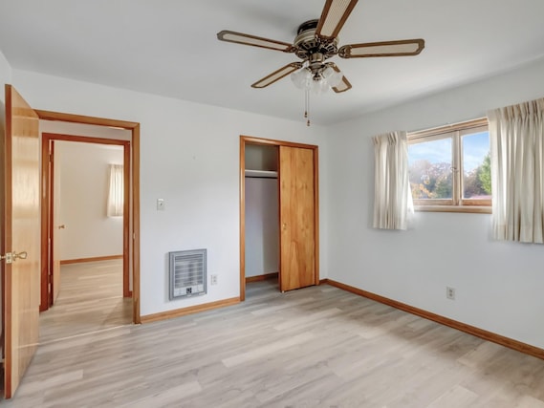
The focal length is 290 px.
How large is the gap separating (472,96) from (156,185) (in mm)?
3301

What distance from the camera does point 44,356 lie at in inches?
94.0

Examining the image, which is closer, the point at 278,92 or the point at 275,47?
the point at 275,47

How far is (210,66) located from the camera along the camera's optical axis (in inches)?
95.5

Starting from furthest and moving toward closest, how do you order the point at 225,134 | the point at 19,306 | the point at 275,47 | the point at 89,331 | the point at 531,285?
the point at 225,134 → the point at 89,331 → the point at 531,285 → the point at 19,306 → the point at 275,47

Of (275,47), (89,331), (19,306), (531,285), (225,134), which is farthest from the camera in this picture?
(225,134)

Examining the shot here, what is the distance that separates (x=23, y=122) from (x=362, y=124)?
3521mm

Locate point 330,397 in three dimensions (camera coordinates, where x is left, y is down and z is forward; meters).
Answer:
(-0.38, 1.27, 1.87)

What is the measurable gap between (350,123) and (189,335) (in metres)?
3.31

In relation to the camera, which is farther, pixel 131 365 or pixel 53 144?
pixel 53 144

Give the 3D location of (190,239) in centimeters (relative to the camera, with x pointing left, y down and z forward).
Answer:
(94, 41, 332)

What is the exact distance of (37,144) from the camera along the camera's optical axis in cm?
247

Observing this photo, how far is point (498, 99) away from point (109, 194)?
6756 millimetres

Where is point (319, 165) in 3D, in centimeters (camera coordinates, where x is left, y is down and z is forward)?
(-73, -59, 438)

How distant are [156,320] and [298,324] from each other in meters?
1.52

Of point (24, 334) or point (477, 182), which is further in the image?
point (477, 182)

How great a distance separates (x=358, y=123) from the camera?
154 inches

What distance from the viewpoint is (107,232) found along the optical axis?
6322 mm

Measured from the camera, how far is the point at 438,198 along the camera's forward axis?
10.2ft

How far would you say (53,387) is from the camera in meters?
2.00

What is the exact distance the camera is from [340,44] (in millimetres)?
2062

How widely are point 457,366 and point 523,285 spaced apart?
0.93 metres

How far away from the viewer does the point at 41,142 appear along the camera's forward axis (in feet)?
11.5
